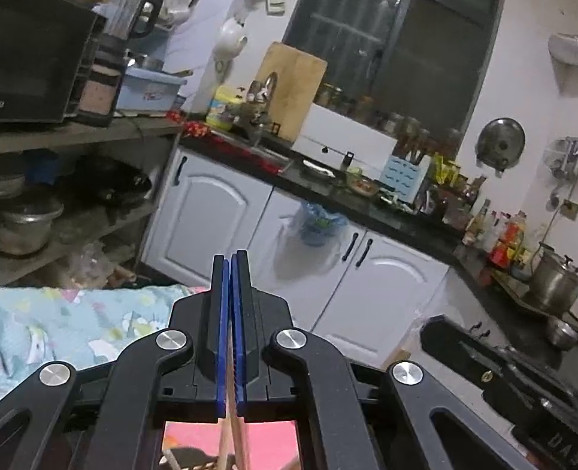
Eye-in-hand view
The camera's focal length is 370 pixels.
**What's the camera depth reading for the spot at (151,72)?
A. 6.6 feet
B. 24.8 feet
C. 3.4 feet
D. 12.8 feet**
C.

**What's the camera depth reading for the spot at (274,336)?
A. 0.3 feet
B. 0.1 feet**
A.

**What's the camera depth reading for the spot at (184,37)?
A. 5.0 feet
B. 8.3 feet**
A.

